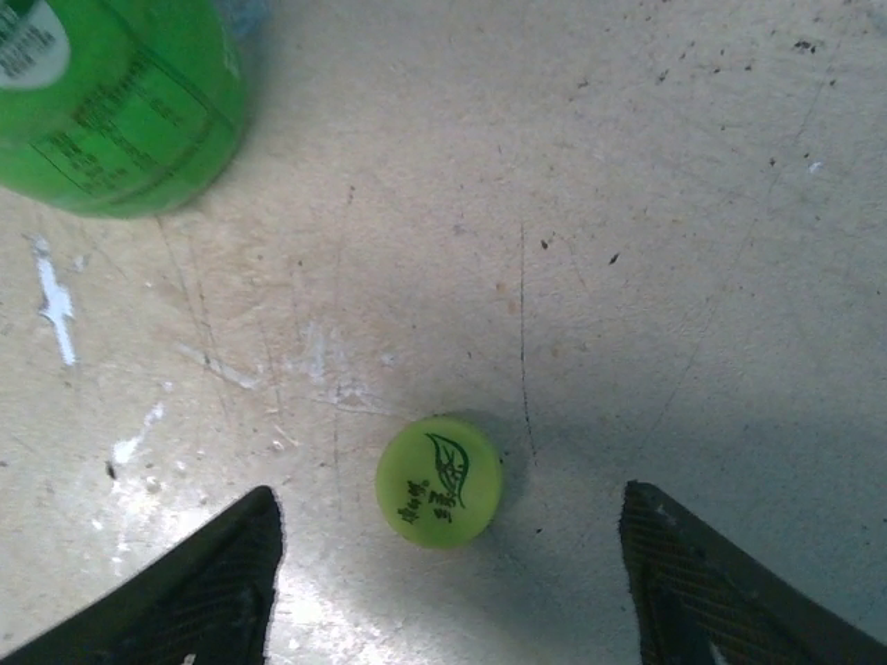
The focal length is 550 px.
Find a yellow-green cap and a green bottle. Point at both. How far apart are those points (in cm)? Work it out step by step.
Yellow-green cap: pixel (438, 474), depth ≈ 12.5 cm
Green bottle: pixel (125, 90), depth ≈ 10.9 cm
Difference in the image plane ≈ 10.4 cm
Depth difference = 12.5 - 10.9 = 1.6 cm
Straight-line distance = sqrt(difference in the image plane^2 + depth difference^2) = sqrt(10.4^2 + 1.6^2) = 10.5 cm
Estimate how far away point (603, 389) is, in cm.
13.5
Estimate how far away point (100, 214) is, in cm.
13.1
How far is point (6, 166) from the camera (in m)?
0.105
